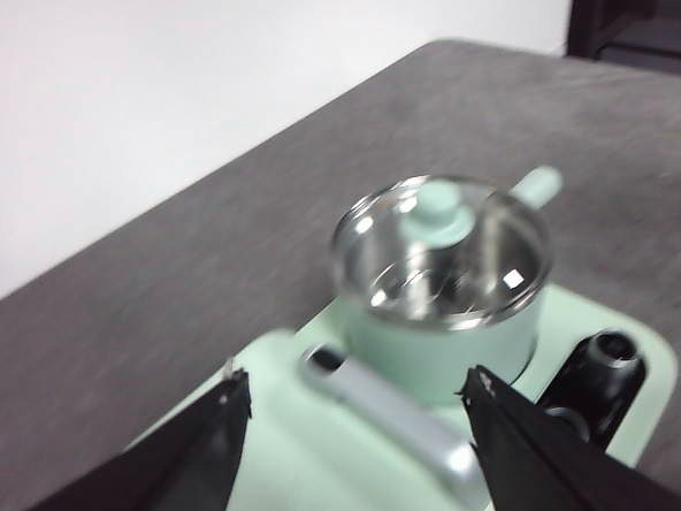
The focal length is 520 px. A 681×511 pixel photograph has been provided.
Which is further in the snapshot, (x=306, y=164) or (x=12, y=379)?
(x=306, y=164)

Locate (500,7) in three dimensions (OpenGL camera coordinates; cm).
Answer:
(36.0, 55.7, -117.1)

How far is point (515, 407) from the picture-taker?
96mm

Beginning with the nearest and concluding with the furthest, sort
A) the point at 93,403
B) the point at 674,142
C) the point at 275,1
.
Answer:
the point at 93,403
the point at 674,142
the point at 275,1

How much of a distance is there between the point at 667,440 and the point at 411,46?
825 millimetres

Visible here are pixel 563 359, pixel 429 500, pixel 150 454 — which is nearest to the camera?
pixel 150 454

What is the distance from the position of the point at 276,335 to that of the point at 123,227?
15.54 inches

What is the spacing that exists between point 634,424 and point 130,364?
441mm

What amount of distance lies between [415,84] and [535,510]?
2.921 feet

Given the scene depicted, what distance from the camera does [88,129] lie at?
0.631 meters

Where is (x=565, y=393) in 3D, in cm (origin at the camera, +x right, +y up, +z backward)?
(15.8, -9.7, -36.4)

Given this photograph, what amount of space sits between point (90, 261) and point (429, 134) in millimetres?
492

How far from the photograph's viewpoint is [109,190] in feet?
2.227

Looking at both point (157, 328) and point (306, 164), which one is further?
point (306, 164)

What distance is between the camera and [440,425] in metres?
0.287

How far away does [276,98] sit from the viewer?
2.682 ft

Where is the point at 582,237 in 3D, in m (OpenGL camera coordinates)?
(0.265, 0.020, -0.565)

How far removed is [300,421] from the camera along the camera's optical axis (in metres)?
0.349

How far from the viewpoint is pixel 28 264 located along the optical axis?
2.099 feet

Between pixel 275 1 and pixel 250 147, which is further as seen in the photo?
pixel 250 147

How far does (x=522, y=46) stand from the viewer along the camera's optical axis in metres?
1.310

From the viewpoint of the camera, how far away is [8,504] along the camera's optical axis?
428 millimetres

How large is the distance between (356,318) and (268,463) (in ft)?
0.353
